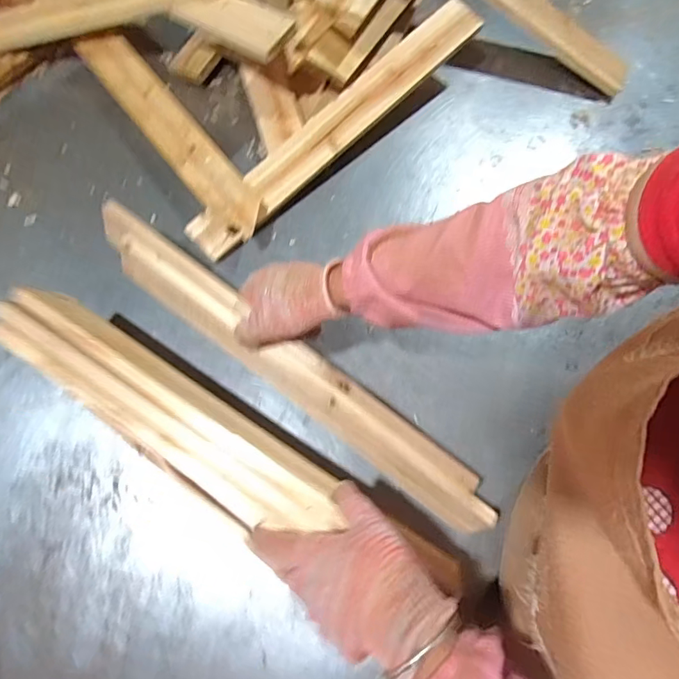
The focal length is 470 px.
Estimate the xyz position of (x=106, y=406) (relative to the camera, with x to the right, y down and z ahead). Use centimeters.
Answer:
(-20.8, 6.0, 42.2)

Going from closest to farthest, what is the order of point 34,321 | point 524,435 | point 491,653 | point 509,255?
point 491,653 < point 509,255 < point 34,321 < point 524,435

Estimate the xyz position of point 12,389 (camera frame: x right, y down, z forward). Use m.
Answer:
(-0.384, 0.058, 0.557)

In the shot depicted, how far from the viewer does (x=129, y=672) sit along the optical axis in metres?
0.478

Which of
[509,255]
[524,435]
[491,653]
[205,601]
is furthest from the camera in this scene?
[524,435]

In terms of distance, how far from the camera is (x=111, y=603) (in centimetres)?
49.6

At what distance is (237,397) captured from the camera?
56.6 centimetres

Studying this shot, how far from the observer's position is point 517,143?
2.238 feet

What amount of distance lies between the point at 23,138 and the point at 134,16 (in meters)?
0.228

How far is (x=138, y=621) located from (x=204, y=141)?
22.38 inches

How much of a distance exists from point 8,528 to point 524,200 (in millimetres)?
613

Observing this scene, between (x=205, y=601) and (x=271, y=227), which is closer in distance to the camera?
(x=205, y=601)

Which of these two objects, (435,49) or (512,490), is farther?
(435,49)

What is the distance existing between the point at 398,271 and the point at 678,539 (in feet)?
0.921

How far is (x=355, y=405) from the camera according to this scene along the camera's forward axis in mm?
495

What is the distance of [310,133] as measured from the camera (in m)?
0.625

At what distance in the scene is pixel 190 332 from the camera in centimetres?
58.7

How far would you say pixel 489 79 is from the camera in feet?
2.300

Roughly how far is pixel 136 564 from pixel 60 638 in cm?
9.7

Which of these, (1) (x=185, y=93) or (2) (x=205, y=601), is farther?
(1) (x=185, y=93)

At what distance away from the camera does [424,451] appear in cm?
48.8

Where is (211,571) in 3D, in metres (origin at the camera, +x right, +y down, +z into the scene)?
(-0.142, 0.257, 0.524)

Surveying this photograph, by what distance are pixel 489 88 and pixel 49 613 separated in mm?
868
